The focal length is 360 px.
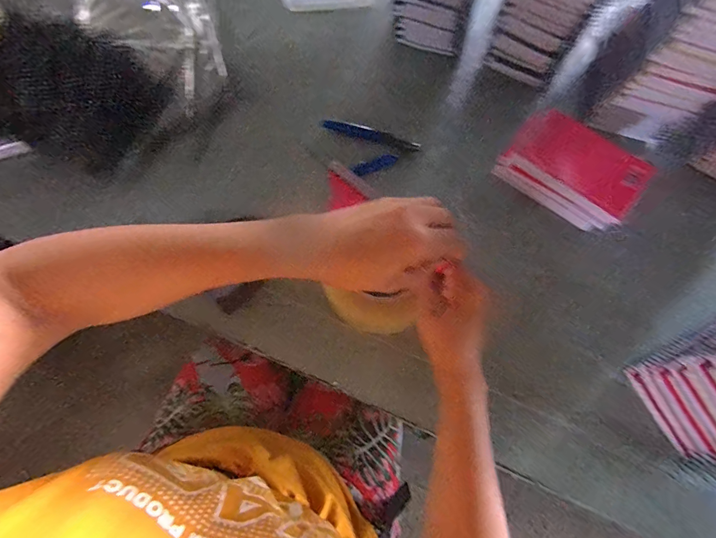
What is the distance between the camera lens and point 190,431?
0.483 metres

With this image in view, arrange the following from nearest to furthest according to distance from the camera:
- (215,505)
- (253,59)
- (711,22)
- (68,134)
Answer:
(215,505), (711,22), (68,134), (253,59)

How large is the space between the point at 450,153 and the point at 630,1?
22.1 centimetres

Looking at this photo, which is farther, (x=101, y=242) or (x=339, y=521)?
(x=339, y=521)

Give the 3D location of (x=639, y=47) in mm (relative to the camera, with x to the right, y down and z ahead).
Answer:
(296, -232, 381)

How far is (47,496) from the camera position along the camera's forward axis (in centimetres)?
19.5

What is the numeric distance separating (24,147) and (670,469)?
2.651 ft

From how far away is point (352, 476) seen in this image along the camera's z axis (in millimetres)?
464

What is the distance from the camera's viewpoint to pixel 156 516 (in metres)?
0.208

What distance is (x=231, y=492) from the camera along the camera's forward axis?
25.6cm

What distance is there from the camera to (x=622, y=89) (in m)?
0.416

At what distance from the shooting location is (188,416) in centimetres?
49.4

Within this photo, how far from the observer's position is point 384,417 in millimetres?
519

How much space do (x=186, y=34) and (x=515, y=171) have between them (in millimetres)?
505

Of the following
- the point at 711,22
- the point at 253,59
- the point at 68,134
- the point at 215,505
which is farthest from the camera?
the point at 253,59

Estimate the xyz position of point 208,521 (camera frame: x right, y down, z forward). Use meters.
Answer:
(-0.092, 0.155, 0.223)

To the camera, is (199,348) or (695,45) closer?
(695,45)

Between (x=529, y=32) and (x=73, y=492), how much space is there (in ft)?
1.960

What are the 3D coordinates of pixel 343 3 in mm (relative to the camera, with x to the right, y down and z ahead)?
(-23, -411, 562)

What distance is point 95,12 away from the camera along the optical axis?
533 mm

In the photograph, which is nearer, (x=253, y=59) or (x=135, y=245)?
(x=135, y=245)

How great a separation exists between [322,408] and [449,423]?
0.848 feet

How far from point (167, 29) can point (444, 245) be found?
1.777ft
